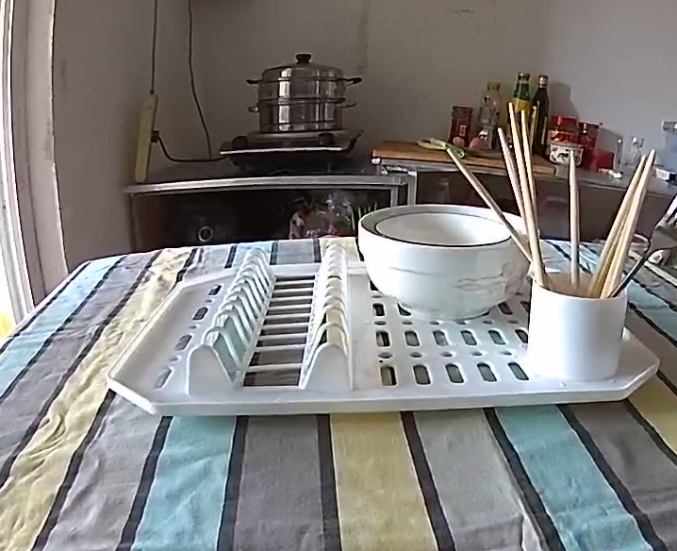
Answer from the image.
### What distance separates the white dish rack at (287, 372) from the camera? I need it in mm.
401mm.

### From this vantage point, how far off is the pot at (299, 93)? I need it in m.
Depth: 1.497m.

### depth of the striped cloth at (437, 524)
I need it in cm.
Maybe 25.3cm.

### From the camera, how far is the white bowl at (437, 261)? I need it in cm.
43.0cm, roughly.

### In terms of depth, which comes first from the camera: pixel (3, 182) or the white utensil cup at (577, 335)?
the white utensil cup at (577, 335)

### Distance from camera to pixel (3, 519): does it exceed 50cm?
no

